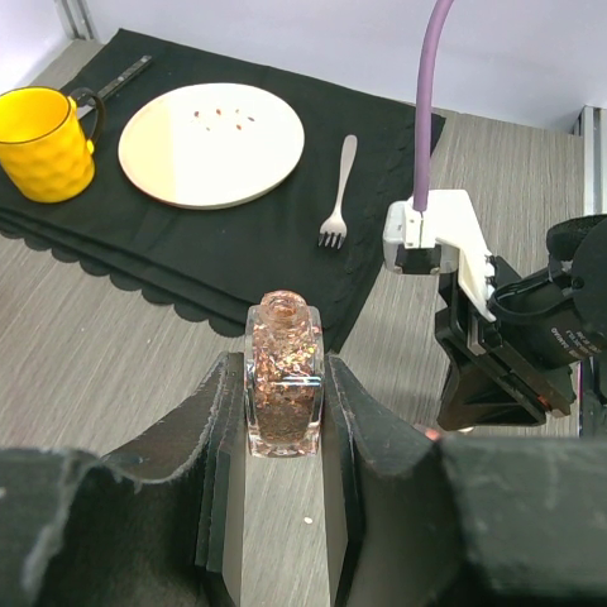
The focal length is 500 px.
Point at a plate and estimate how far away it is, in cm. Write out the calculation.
Position in the image: (206, 146)
Endpoints: (119, 146), (302, 146)
Size in pixels = 302 - 119 = 183 px
Physical size ≈ 20.8 cm
Depth = focal length × physical size / size in pixels = 500 × 20.8 / 183 = 56.8 cm
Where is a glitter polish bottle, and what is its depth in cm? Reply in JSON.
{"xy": [285, 334], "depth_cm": 11.6}
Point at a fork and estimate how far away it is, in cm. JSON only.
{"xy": [333, 230], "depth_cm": 50.0}
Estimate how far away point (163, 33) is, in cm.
72.7
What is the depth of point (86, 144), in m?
0.529
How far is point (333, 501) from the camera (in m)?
0.104
